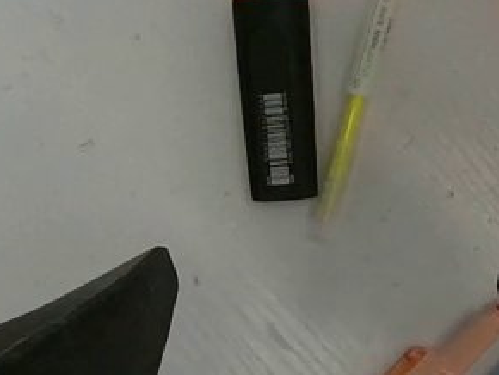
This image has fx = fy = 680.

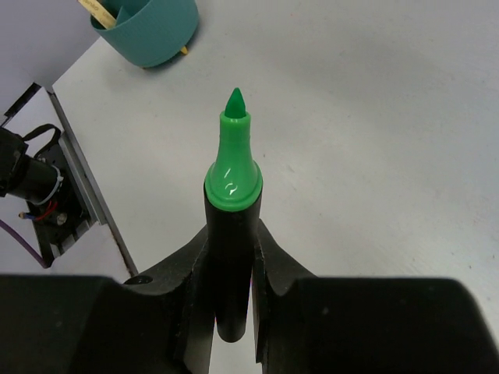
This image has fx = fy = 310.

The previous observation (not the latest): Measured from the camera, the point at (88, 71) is 27 cm away.
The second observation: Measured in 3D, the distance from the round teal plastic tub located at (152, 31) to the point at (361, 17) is 28 cm.
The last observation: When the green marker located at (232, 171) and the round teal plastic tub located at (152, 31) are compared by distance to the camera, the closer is the green marker.
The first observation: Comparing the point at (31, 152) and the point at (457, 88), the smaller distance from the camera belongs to the point at (457, 88).
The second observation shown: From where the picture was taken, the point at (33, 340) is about 3 cm away.
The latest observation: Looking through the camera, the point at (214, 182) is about 8 cm away.
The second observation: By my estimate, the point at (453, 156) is 26 cm from the camera.
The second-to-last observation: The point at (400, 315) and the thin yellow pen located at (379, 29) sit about 10 cm from each other.
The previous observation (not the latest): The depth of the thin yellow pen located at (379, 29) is 24 cm.
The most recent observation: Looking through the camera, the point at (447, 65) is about 30 cm away.
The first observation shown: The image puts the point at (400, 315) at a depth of 24 cm.
